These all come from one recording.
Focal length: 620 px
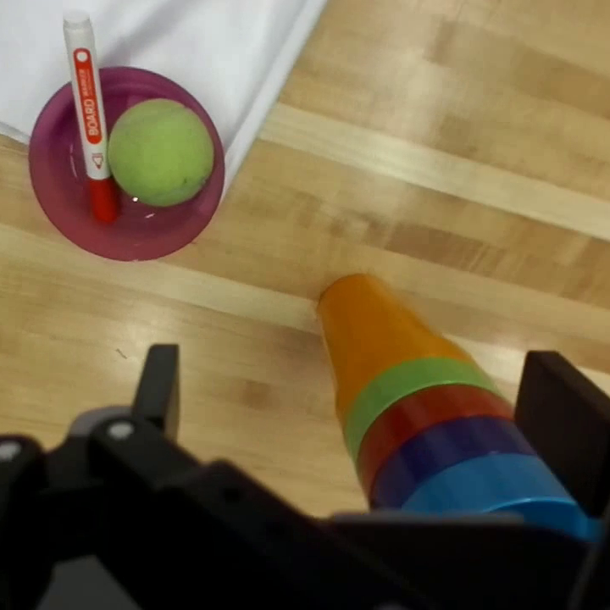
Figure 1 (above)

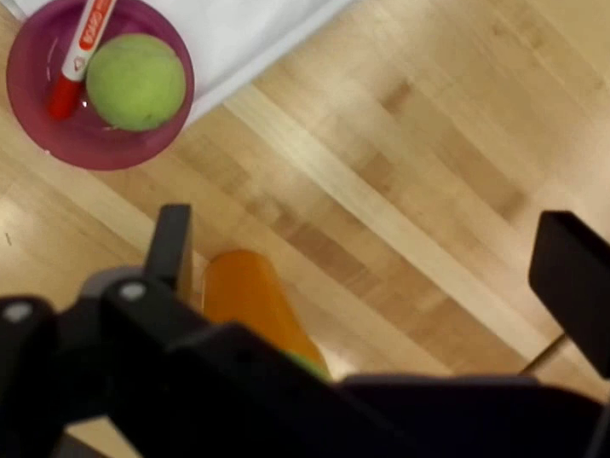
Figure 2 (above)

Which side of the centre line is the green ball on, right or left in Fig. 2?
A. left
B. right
A. left
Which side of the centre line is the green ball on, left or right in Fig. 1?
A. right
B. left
B. left
